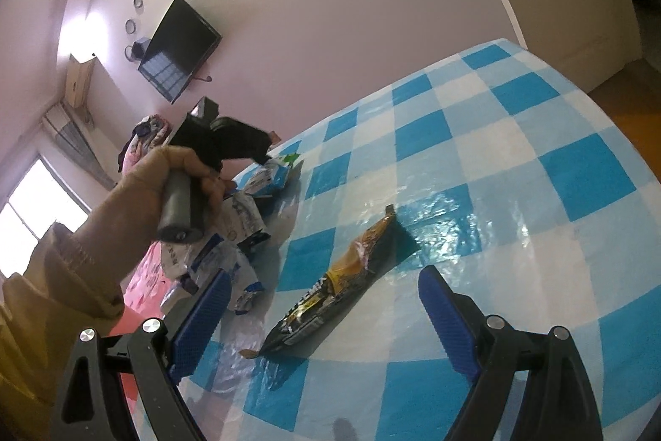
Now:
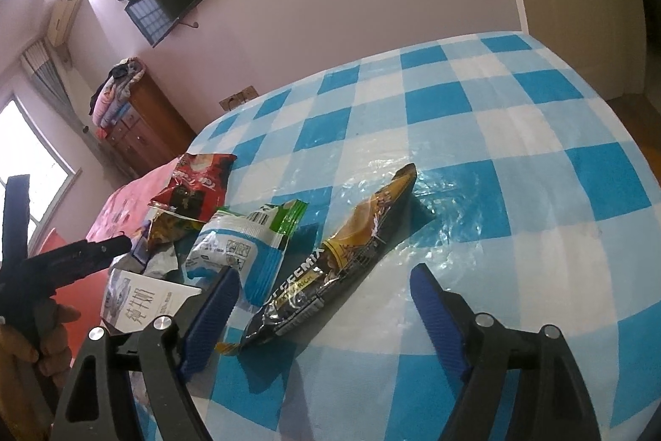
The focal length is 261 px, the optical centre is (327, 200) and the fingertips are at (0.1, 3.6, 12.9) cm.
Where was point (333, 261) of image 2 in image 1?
[331, 288]
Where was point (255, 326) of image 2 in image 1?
[271, 337]
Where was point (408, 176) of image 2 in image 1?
[388, 213]
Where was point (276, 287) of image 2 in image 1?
[289, 309]
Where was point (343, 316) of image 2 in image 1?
[339, 332]
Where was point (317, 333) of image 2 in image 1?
[317, 346]
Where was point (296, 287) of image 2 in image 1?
[303, 308]
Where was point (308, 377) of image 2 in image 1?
[312, 383]
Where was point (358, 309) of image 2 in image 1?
[352, 326]
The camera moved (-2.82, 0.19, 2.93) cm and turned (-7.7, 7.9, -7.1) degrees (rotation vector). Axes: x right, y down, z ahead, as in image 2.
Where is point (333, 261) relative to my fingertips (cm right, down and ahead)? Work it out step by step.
In image 1: (331, 288)
Lens distortion: small
With the camera's turn undone = (331, 288) rotated by (7.7, -7.9, 7.1) degrees = (287, 249)
Parallax in x = 287 - 333 = -46 px
Pixels from centre = 287 - 327 = -40 px
Depth = (focal length · move right - pixels from centre · move ahead) / parallax = (261 · (-2.82) - (-40) · 2.93) / (-46) = (-736.02 - (-117.2)) / (-46) = -618.82 / (-46) = 13.5 cm
Right of the camera = (x - centre x) · depth / focal length = (333 - 327) · 13.5 / 261 = 0.3 cm
Down from the camera = (y - centre y) · depth / focal length = (261 - 200) · 13.5 / 261 = 3.2 cm
Offset = (right, down, depth) - fingertips = (0.3, 3.2, 13.5) - (0.1, 3.6, 12.9) = (0.2, -0.4, 0.6) cm
Between the fingers? maybe
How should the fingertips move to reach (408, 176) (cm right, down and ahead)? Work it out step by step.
In image 1: (388, 213)
Lens distortion: small
With the camera's turn undone = (388, 213) rotated by (7.7, -7.9, 7.1) degrees = (351, 183)
Parallax in x = 351 - 408 = -57 px
Pixels from centre = 351 - 327 = 24 px
Depth = (focal length · move right - pixels from centre · move ahead) / parallax = (261 · (-2.82) - 24 · 2.93) / (-57) = (-736.02 - 70.32) / (-57) = -806.34 / (-57) = 14.1 cm
Right of the camera ≈ 4.5 cm
Down from the camera ≈ -1.4 cm
Offset = (right, down, depth) - fingertips = (4.5, -1.4, 14.1) - (0.1, 3.6, 12.9) = (4.4, -5.0, 1.2) cm
Between the fingers? no
